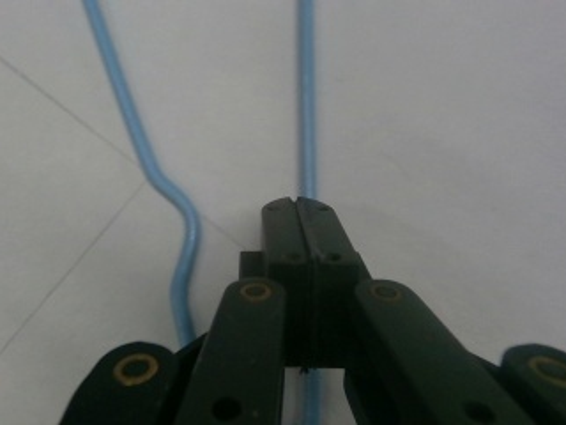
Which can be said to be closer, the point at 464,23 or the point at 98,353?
the point at 98,353

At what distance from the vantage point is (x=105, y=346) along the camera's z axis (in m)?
0.111

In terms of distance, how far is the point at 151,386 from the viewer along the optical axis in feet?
0.151

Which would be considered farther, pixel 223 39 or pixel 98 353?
pixel 223 39

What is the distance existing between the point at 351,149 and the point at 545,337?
76mm

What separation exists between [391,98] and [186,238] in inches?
3.14

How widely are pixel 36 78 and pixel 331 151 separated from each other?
106 mm

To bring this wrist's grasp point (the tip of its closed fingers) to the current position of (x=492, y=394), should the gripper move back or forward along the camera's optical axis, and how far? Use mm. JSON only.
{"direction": "back", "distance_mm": 66}

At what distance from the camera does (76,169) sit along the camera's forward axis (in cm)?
12.2

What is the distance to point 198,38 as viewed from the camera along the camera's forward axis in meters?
0.132

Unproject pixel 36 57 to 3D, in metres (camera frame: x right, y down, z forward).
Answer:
(-0.088, -0.055, 0.131)

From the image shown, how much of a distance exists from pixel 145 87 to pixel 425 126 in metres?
0.093

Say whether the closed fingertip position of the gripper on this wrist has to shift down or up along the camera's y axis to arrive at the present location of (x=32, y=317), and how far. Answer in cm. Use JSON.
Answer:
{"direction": "down", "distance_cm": 2.6}

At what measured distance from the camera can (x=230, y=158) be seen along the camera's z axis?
12.3 centimetres

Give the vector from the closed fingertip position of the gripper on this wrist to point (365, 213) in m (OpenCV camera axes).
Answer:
(0.023, -0.006, 0.006)

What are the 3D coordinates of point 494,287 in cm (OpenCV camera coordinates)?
(6.1, 2.2, 11.4)

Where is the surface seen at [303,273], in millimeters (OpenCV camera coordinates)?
(4, 11, 71)

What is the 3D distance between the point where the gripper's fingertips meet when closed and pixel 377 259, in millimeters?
27

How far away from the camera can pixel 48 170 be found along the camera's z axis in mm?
122

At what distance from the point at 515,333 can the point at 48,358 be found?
13.6 cm

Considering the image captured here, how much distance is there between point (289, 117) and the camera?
0.126 m

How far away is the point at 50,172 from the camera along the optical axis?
0.401ft

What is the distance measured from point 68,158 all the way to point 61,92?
0.97 inches

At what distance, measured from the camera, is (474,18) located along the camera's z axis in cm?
13.3
